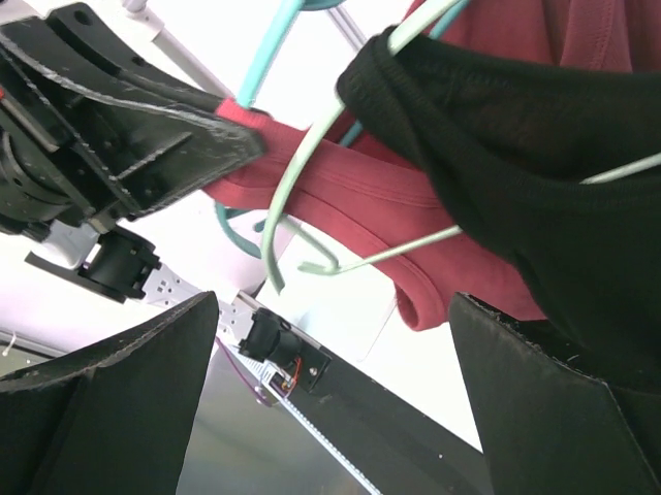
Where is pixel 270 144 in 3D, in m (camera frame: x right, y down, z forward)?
(-0.031, -0.050, 0.190)

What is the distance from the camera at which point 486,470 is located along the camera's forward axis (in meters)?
0.475

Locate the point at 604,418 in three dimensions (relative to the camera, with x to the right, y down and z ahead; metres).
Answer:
(0.042, 0.026, 0.063)

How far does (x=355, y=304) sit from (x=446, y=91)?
2.065ft

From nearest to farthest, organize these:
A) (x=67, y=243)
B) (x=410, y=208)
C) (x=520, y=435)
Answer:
1. (x=520, y=435)
2. (x=410, y=208)
3. (x=67, y=243)

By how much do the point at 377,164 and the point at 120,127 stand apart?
0.128 metres

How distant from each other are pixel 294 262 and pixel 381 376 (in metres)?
0.398

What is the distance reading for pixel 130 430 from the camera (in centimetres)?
8.7

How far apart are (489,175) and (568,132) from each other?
0.034 m

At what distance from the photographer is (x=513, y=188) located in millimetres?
157

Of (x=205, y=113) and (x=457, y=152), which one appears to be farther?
(x=205, y=113)

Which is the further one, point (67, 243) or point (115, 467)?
point (67, 243)

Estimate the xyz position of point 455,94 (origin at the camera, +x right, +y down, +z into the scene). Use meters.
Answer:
(0.045, -0.058, 0.150)

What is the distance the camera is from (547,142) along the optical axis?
0.156 metres

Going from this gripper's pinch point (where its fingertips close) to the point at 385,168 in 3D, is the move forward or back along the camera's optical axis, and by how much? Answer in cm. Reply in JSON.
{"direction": "forward", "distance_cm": 5.0}

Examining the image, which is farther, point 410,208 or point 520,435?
point 410,208

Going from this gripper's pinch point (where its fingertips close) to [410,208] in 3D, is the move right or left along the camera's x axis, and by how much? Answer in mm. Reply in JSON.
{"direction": "right", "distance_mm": 39}

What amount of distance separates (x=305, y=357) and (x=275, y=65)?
68.5 centimetres

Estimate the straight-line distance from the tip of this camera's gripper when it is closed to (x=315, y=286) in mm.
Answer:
716

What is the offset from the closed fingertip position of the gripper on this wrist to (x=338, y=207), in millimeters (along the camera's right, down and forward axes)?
(3, -39, 63)

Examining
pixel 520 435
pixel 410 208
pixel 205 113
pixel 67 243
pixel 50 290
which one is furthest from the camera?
pixel 50 290

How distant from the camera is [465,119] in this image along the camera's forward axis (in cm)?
15.5

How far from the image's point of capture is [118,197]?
21.2cm

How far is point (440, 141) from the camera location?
149 millimetres

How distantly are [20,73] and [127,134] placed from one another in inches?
1.92

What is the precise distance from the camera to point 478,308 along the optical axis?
0.393 feet

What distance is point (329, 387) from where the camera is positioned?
0.696 metres
